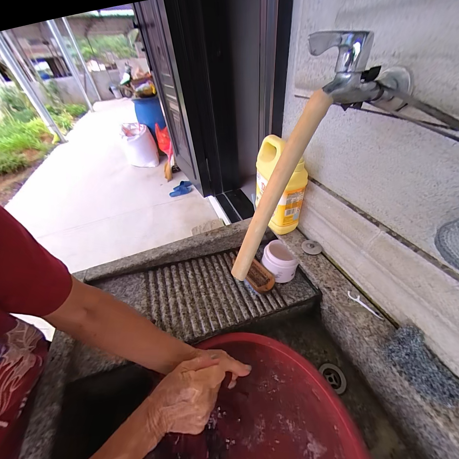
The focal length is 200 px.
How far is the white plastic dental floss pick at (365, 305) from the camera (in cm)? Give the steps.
Endpoints: (347, 292), (383, 317)
Physical span: about 8.5 cm
Apparent span = sqrt((383 - 347)^2 + (317 - 292)^2) = 44 px
Depth = focal length * physical span / apparent span = 200 * 8.5 / 44 = 38.6 cm
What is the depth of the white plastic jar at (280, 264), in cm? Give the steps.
Endpoints: (266, 244), (292, 279)
Physical span: about 11.9 cm
Apparent span = sqrt((292 - 266)^2 + (279 - 244)^2) = 44 px
Depth = focal length * physical span / apparent span = 200 * 11.9 / 44 = 54.1 cm
